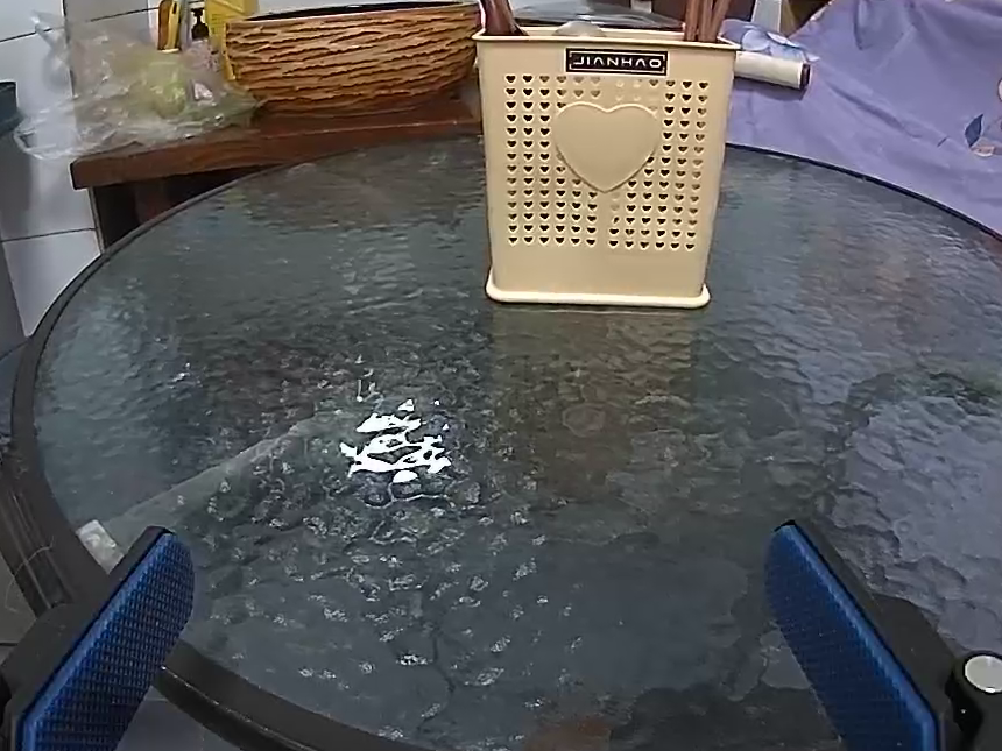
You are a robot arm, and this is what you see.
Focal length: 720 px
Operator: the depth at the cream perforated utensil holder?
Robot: 37.0cm
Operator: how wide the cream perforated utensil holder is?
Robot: 13.1cm
